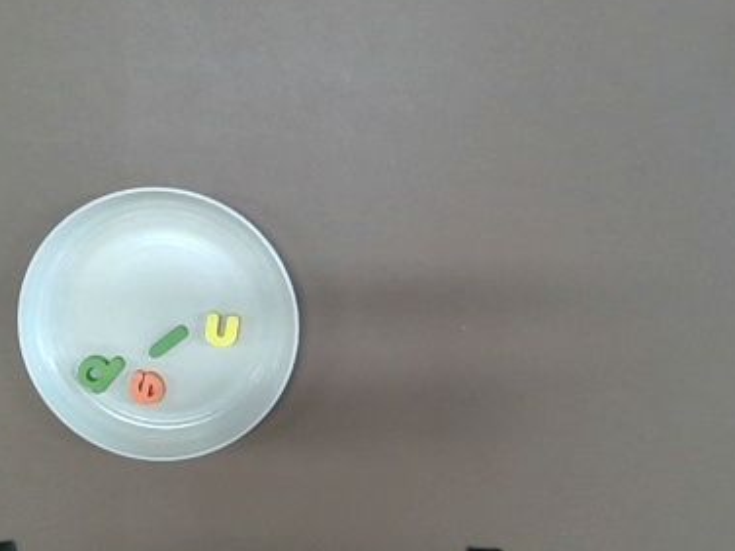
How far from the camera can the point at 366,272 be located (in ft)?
1.82

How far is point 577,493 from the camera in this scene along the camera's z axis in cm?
59.1

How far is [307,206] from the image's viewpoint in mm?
544

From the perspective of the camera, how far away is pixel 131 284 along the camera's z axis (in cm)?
53.8

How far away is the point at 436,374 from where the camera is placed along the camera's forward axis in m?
0.57

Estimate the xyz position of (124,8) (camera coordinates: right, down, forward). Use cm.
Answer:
(-16.9, -18.6, 51.4)

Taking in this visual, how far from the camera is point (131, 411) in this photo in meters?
0.55

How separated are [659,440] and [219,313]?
345 millimetres

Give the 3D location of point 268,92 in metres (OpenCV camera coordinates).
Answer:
(-0.070, -0.129, 0.531)

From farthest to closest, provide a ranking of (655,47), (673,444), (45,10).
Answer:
(673,444) → (655,47) → (45,10)

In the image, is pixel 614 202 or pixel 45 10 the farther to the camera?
pixel 614 202

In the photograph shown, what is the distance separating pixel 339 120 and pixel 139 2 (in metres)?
0.16

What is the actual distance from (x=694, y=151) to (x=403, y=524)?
34.8cm

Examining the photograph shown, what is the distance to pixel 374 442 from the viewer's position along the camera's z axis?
57.4cm

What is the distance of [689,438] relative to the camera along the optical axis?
1.945 ft

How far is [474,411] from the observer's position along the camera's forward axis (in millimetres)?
576

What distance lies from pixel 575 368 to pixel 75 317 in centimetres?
37.2

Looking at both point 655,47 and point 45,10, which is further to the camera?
point 655,47

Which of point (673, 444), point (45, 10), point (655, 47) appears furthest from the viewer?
point (673, 444)

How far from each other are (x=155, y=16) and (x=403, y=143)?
195 mm

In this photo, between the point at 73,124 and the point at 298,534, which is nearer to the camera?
the point at 73,124

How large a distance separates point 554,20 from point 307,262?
241mm

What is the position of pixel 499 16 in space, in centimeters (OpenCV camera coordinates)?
(9.0, -18.0, 53.7)
